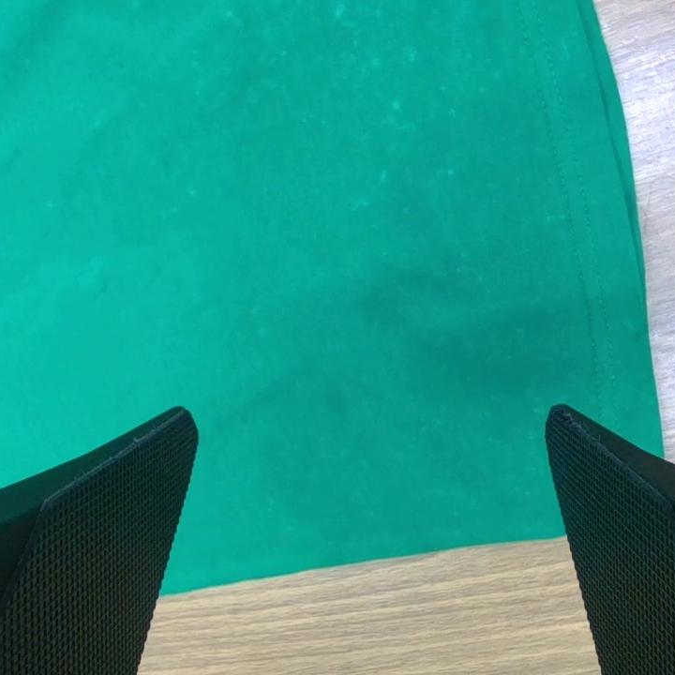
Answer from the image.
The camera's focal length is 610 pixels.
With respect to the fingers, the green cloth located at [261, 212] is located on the left.
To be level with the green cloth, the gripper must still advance 12.5 centimetres.
